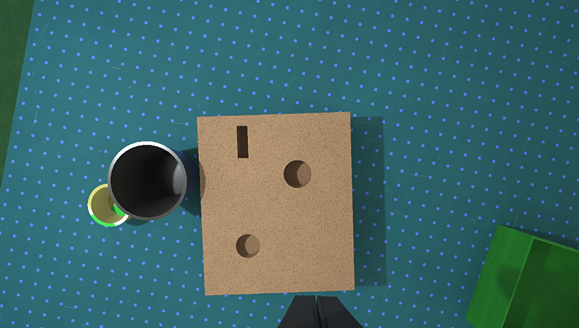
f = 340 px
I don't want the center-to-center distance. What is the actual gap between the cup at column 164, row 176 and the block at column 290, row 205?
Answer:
0.009 meters
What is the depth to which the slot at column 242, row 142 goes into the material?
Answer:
0.020 meters
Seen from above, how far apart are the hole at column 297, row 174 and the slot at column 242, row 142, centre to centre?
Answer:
0.064 meters
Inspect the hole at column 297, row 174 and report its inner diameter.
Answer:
0.028 meters
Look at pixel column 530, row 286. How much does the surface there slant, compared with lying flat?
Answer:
0°
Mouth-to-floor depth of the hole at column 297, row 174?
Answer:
0.021 meters
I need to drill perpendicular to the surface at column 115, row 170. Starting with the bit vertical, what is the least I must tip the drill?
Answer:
81°
